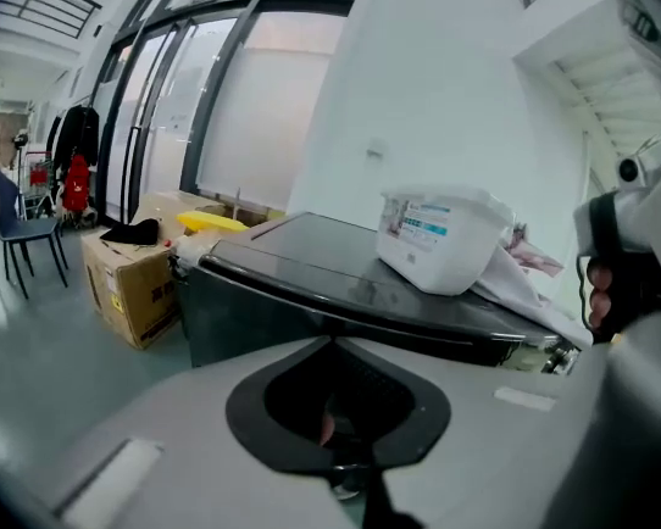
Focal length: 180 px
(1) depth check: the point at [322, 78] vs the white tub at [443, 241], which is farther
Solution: The point at [322, 78]
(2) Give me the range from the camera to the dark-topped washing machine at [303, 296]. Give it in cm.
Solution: 11.7 centimeters
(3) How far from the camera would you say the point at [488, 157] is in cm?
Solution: 78.1 centimeters
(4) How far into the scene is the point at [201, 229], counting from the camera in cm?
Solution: 69.4 centimeters
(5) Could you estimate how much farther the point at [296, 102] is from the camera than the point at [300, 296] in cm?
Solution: 87.8 centimeters
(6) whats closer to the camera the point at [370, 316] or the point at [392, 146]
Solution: The point at [370, 316]
